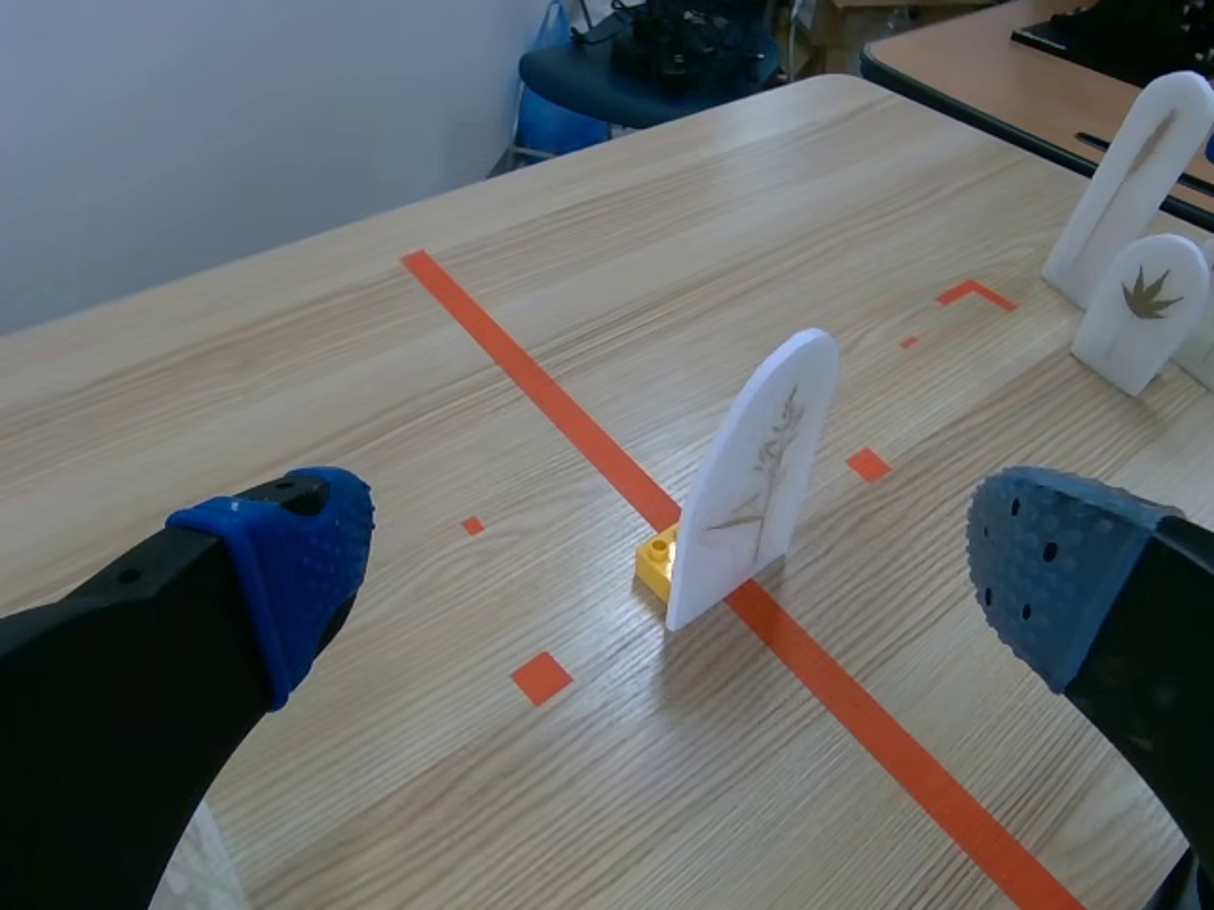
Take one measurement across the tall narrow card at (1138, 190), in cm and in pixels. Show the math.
Real size: about 4.8 cm
Opposite edges: (1098, 164), (1160, 205)
Size in the image = sqrt((1160 - 1098)^2 + (205 - 164)^2) = 74 px
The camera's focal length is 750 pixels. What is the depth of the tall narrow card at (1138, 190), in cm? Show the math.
Distance = focal length * real size / size in the image = 750 * 4.8 / 74 = 48.6 cm
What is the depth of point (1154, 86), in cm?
44.5
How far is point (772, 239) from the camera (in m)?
0.566
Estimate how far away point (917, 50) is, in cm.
82.7
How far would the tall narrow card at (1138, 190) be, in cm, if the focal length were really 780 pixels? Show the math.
Distance = focal length * real size / size in the image = 780 * 4.8 / 74 = 50.6 cm
